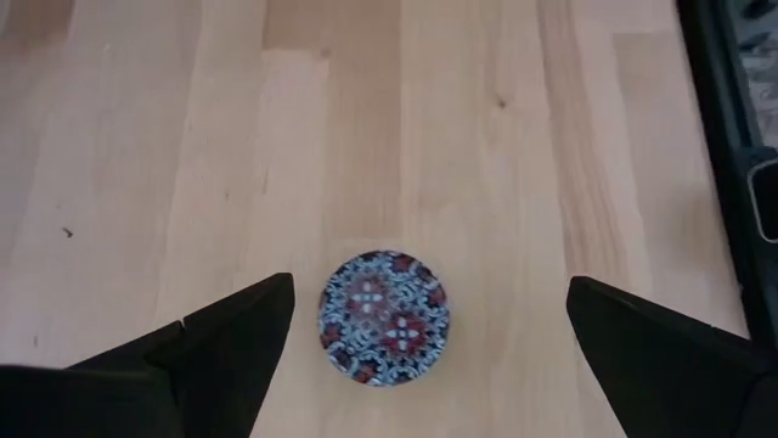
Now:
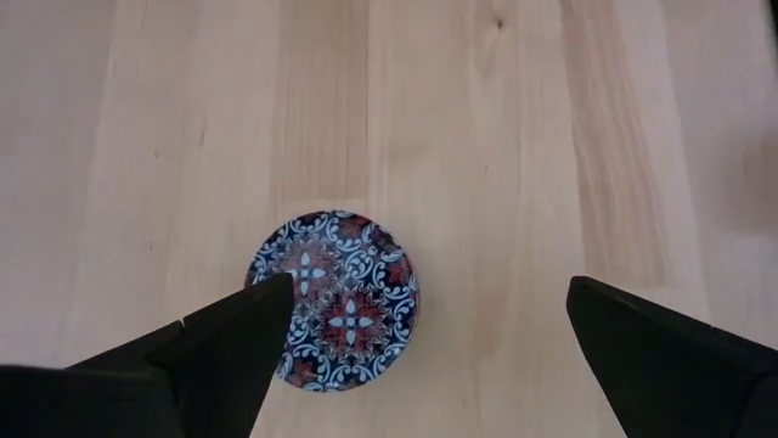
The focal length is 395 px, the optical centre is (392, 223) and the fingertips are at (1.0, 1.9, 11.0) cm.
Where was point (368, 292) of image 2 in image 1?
[415, 312]
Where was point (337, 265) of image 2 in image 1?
[391, 292]
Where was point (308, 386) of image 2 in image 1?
[370, 382]
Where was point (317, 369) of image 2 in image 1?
[377, 369]
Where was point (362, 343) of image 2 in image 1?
[411, 349]
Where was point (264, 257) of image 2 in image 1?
[334, 285]
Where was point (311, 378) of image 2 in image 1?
[373, 376]
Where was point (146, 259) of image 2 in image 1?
[219, 284]
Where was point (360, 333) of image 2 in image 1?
[409, 342]
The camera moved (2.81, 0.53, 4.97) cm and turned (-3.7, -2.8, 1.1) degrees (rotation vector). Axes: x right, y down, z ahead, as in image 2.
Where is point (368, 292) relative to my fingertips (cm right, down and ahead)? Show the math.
In image 1: (415, 312)
Lens distortion: small
Without the rotation = (415, 312) rotated by (3.7, 2.8, -1.1) degrees = (435, 285)
Parallax in x = 435 - 368 = 67 px
Pixels from centre = 435 - 392 = 43 px
Depth = (focal length * move right - pixels from centre * move ahead) / parallax = (395 * 2.81 - 43 * 4.97) / 67 = (1109.95 - 213.71) / 67 = 896.24 / 67 = 13.4 cm
Right of the camera = (x - centre x) * depth / focal length = (368 - 392) * 13.4 / 395 = -0.8 cm
Down from the camera = (y - centre y) * depth / focal length = (292 - 223) * 13.4 / 395 = 2.3 cm
Offset = (right, down, depth) - fingertips = (-0.8, 2.3, 13.4) - (1.0, 1.9, 11.0) = (-1.8, 0.4, 2.4) cm
Is that point where the fingertips would close? no
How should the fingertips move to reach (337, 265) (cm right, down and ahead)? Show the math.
In image 1: (391, 292)
Lens distortion: small
Without the rotation = (391, 292) rotated by (3.7, 2.8, -1.1) degrees = (411, 266)
Parallax in x = 411 - 337 = 74 px
Pixels from centre = 411 - 392 = 19 px
Depth = (focal length * move right - pixels from centre * move ahead) / parallax = (395 * 2.81 - 19 * 4.97) / 74 = (1109.95 - 94.43) / 74 = 1015.52 / 74 = 13.7 cm
Right of the camera = (x - centre x) * depth / focal length = (337 - 392) * 13.7 / 395 = -1.9 cm
Down from the camera = (y - centre y) * depth / focal length = (265 - 223) * 13.7 / 395 = 1.5 cm
Offset = (right, down, depth) - fingertips = (-1.9, 1.5, 13.7) - (1.0, 1.9, 11.0) = (-2.9, -0.4, 2.7) cm
Is that point where the fingertips would close? no
